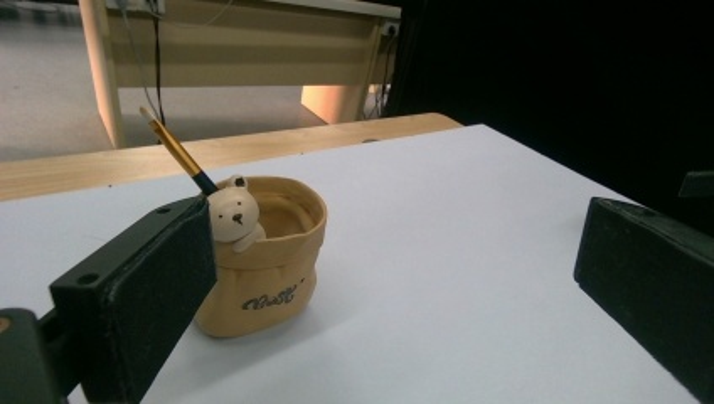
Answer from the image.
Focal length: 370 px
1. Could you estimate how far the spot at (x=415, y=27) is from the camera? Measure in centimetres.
147 cm
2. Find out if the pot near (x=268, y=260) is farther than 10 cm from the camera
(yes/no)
Yes
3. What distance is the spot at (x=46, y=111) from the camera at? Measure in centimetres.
175 cm
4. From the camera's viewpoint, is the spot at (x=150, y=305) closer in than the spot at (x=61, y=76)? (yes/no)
Yes
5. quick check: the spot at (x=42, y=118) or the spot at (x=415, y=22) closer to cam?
The spot at (x=415, y=22)
